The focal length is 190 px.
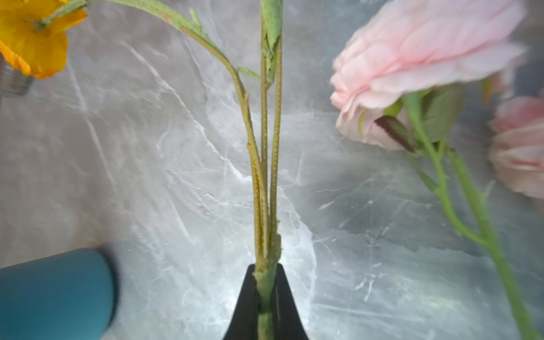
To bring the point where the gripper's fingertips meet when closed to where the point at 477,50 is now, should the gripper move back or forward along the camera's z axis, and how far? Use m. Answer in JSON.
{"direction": "back", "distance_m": 0.027}

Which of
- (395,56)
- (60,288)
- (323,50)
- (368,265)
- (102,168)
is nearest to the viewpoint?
(395,56)

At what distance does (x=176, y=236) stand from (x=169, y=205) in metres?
0.030

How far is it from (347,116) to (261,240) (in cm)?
7.3

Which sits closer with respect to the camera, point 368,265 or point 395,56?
point 395,56

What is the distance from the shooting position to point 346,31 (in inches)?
5.63

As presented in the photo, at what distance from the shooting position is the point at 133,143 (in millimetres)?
230

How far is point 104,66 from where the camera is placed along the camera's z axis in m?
0.275

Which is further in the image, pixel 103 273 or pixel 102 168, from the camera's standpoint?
pixel 102 168

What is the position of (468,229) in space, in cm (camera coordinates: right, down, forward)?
(10.9, 3.3, 10.3)

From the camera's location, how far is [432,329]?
0.350 feet

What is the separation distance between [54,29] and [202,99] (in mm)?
118

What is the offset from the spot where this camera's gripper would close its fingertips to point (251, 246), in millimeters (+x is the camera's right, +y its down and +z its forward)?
(-11, 12, 61)

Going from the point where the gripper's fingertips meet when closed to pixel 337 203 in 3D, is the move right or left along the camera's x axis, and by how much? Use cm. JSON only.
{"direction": "right", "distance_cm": 5.1}

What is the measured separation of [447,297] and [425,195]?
53 mm

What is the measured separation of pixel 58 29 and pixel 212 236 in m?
0.202

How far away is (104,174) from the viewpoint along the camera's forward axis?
24.8cm

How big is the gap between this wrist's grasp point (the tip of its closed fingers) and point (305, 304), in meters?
0.065

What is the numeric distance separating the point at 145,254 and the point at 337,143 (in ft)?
0.712

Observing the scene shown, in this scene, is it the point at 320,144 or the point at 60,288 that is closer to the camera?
the point at 320,144

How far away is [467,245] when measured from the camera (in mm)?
105

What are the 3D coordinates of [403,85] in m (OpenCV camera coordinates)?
(0.057, -0.030, 0.079)

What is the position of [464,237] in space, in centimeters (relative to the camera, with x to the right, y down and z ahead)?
(11.0, 3.8, 10.6)

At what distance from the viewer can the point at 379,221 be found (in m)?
0.122

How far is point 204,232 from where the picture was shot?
0.175 meters

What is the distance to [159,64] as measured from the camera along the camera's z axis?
226mm

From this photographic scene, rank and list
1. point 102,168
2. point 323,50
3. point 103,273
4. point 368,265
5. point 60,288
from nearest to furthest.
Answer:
1. point 368,265
2. point 323,50
3. point 60,288
4. point 103,273
5. point 102,168
